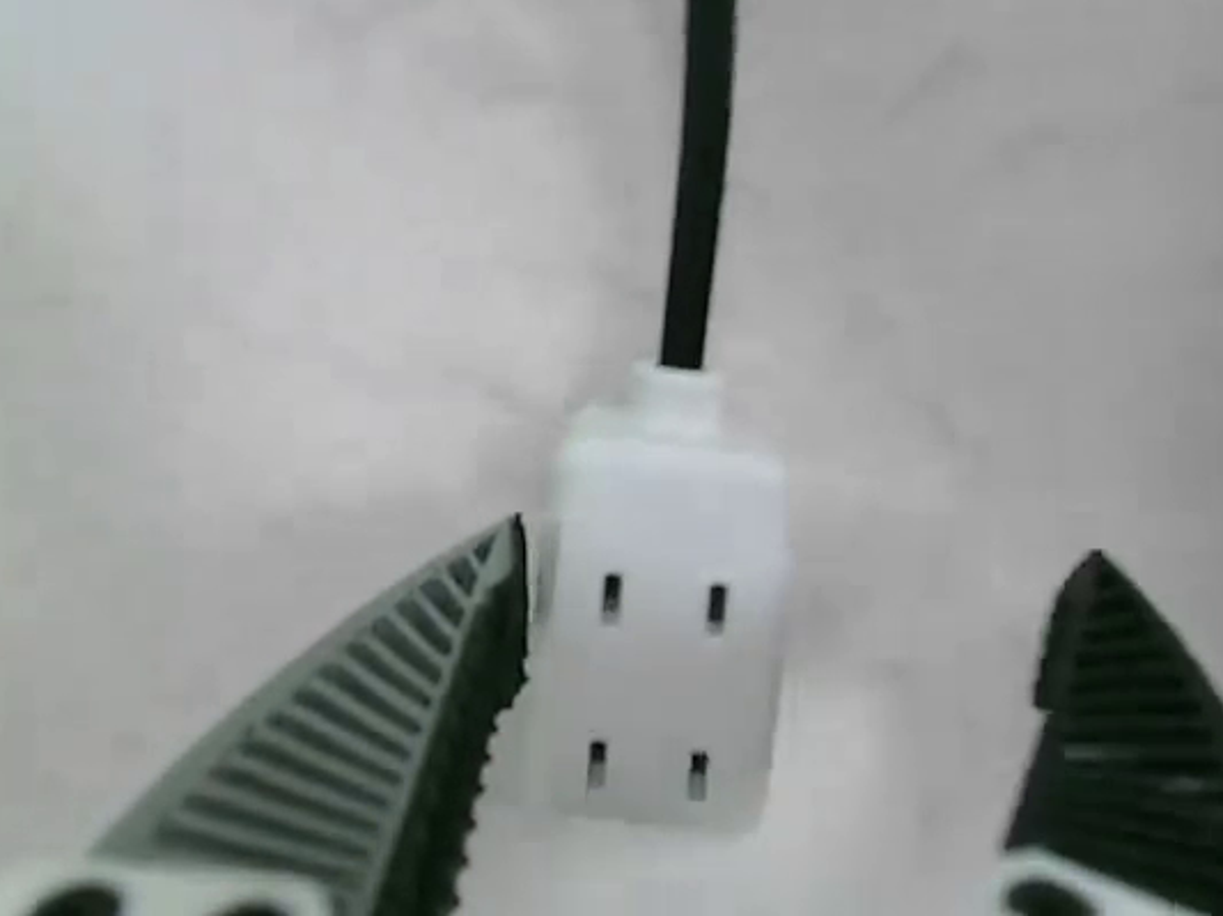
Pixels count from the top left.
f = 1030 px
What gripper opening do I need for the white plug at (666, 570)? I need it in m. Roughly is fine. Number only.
0.03
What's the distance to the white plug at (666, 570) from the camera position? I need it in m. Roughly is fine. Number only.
0.12
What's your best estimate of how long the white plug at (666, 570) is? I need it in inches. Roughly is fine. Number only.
2
